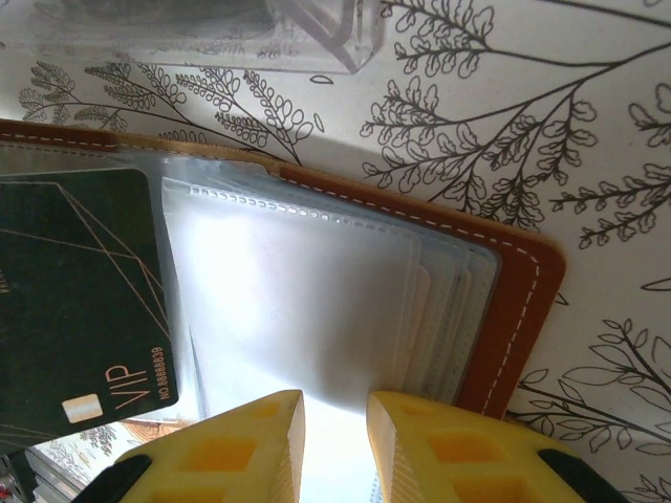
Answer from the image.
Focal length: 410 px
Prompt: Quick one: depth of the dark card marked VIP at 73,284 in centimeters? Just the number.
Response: 9.2

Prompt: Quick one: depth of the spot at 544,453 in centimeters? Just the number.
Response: 6.1

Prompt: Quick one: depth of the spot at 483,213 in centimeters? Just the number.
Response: 7.4

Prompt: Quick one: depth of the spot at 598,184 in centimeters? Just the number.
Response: 6.3

